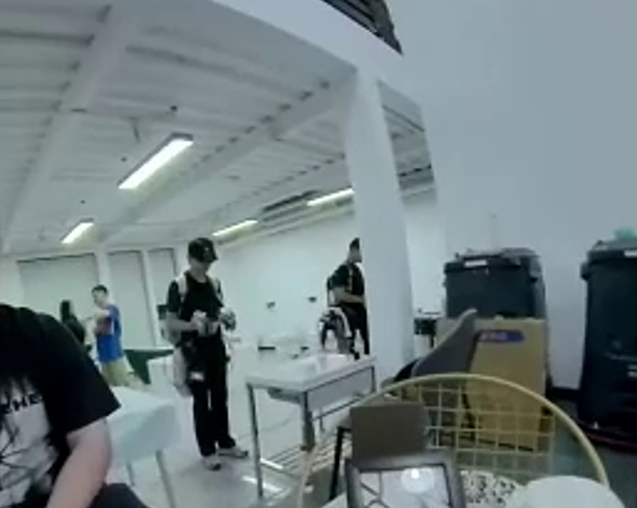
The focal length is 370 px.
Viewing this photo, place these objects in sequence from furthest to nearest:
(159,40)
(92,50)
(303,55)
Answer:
(303,55) > (159,40) > (92,50)

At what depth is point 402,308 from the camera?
243.2cm

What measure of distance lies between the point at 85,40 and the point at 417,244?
3.859 m

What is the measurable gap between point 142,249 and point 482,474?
512.4 centimetres

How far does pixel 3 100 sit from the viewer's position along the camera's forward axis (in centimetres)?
188.7

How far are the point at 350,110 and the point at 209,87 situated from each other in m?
1.002

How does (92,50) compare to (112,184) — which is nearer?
(92,50)

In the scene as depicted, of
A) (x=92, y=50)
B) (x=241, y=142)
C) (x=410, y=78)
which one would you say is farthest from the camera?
(x=241, y=142)

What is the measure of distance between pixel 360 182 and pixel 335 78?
0.755 metres

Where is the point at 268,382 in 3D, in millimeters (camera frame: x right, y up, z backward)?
(-232, -653, -1860)

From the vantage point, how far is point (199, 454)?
7.726ft

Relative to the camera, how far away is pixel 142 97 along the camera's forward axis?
2.531 m

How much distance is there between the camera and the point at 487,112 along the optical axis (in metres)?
2.854

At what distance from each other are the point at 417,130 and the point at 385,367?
2558 millimetres

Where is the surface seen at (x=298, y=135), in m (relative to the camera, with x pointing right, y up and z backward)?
(-0.155, 1.149, -3.806)

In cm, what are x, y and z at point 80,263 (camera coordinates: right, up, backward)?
(-313.2, 1.8, -442.0)

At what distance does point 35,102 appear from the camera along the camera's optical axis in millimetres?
2082

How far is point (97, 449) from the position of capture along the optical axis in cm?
54.1

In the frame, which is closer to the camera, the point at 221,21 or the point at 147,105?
the point at 221,21

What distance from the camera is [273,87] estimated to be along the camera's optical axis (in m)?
3.006

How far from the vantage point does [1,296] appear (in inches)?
138.99

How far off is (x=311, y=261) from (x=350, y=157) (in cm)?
281.5

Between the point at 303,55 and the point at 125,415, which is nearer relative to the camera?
the point at 125,415
